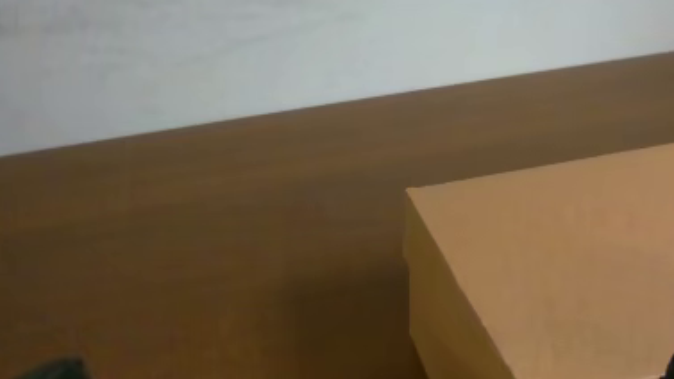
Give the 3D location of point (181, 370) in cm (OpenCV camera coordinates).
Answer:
(-8.6, 10.2, 33.4)

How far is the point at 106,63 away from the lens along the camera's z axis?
573 millimetres

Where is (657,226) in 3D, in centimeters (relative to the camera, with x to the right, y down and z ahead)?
(13.9, 1.6, 24.1)

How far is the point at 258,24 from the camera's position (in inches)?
22.97

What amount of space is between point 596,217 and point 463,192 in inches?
2.43

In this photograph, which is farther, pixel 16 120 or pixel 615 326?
pixel 16 120

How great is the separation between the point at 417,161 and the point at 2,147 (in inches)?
15.97

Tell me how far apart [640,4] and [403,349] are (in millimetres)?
560

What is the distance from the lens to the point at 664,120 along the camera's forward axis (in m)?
0.544

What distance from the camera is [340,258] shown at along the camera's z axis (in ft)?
1.339

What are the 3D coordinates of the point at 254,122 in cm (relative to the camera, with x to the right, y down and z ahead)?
(-8.4, -7.0, 61.4)

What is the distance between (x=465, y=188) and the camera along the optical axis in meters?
0.280

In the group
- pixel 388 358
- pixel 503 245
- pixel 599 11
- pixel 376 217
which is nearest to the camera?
pixel 503 245

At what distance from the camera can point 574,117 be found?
56.7cm

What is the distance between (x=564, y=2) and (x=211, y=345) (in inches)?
21.18

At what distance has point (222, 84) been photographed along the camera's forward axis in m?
0.607

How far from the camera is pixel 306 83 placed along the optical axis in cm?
62.4

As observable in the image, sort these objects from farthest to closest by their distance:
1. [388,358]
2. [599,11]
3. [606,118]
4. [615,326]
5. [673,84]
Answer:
1. [599,11]
2. [673,84]
3. [606,118]
4. [388,358]
5. [615,326]

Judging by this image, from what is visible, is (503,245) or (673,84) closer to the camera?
(503,245)

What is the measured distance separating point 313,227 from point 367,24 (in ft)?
0.870

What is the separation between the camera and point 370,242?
0.419 meters

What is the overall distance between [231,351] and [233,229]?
12.4 cm
